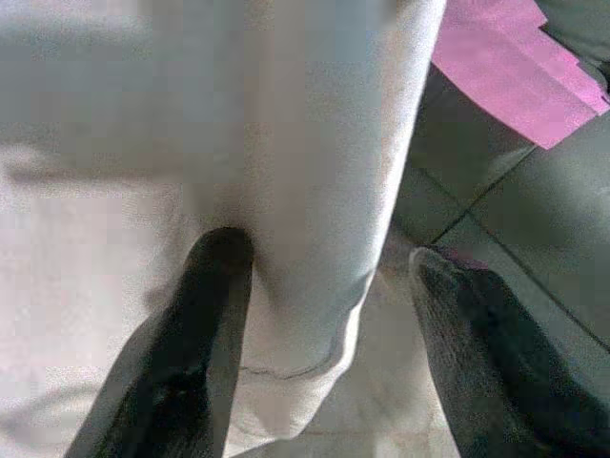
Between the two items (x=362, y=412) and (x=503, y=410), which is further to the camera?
(x=362, y=412)

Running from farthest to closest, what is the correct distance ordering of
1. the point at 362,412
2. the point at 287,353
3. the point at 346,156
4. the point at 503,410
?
the point at 362,412, the point at 287,353, the point at 346,156, the point at 503,410

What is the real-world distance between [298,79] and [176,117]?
0.029m

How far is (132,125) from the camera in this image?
0.083 meters

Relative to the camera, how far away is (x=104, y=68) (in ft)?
0.249

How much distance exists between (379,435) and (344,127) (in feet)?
2.444

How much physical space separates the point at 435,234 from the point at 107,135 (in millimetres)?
852

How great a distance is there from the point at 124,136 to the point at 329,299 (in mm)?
63

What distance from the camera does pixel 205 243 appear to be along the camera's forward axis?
8.7 centimetres

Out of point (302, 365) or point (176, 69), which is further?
point (302, 365)

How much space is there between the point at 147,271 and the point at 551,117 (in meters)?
0.697

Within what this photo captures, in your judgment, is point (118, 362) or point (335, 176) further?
point (335, 176)

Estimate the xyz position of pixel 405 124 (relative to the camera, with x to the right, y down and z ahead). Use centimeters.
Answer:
(2.2, -2.3, 8.4)

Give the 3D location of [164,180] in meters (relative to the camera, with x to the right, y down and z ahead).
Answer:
(-0.036, -0.012, 0.097)

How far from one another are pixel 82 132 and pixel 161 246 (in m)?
0.036

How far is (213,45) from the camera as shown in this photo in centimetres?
7.7

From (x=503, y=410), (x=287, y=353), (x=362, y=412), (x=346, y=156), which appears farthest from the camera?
(x=362, y=412)

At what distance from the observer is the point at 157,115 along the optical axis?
8.3 cm

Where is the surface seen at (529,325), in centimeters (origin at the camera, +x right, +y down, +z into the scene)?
(4.0, 1.7, 6.9)

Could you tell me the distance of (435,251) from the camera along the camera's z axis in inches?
3.45

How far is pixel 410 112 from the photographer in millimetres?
83

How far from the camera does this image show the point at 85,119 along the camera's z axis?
0.081m

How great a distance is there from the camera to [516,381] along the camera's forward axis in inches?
2.45
